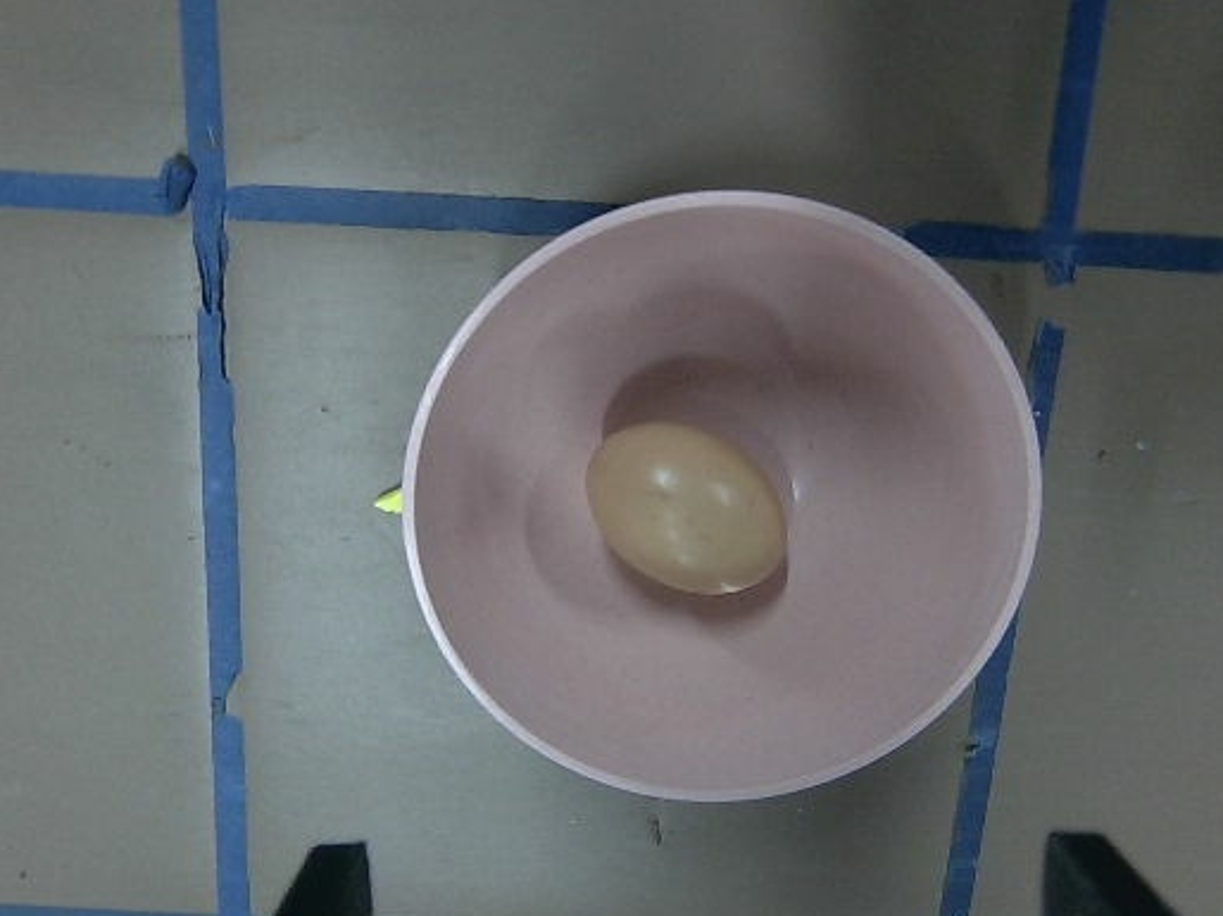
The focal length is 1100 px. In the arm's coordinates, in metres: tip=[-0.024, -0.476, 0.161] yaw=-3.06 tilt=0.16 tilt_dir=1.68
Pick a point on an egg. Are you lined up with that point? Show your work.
Egg: at (688, 510)
Going straight down, the gripper lands at: (657, 557)
Error right in the image ≈ 0.008 m
Error up in the image ≈ 0.013 m
Image right, in the arm's axes = (cos(yaw), sin(yaw)) = (cos(-3.06), sin(-3.06)) = (-0.997, -0.082)
Image up, in the arm's axes = (-sin(yaw), cos(yaw)) = (0.082, -0.997)
Move = error right × image right + error up × image up = 0.008 × (-0.997, -0.082) + 0.013 × (0.082, -0.997) = (-0.007, -0.014) m
Goal = tip + move = (-0.024, -0.476) + (-0.007, -0.014) = (-0.031, -0.490) m
Length of the move = √((-0.007)² + (-0.014)²) = 0.016 m
Lined up (within 0.02 m)? 0.016 < 0.02, so yes
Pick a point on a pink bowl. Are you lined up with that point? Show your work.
Pink bowl: at (779, 324)
Going straight down, the gripper lands at: (657, 557)
Error right in the image ≈ 0.034 m
Error up in the image ≈ 0.058 m
Image right, in the arm's axes = (cos(yaw), sin(yaw)) = (cos(-3.06), sin(-3.06)) = (-0.997, -0.082)
Image up, in the arm's axes = (-sin(yaw), cos(yaw)) = (0.082, -0.997)
Move = error right × image right + error up × image up = 0.034 × (-0.997, -0.082) + 0.058 × (0.082, -0.997) = (-0.029, -0.061) m
Goal = tip + move = (-0.024, -0.476) + (-0.029, -0.061) = (-0.053, -0.537) m
Length of the move = √((-0.029)² + (-0.061)²) = 0.068 m
Lined up (within 0.02 m)? 0.068 ≥ 0.02, so no
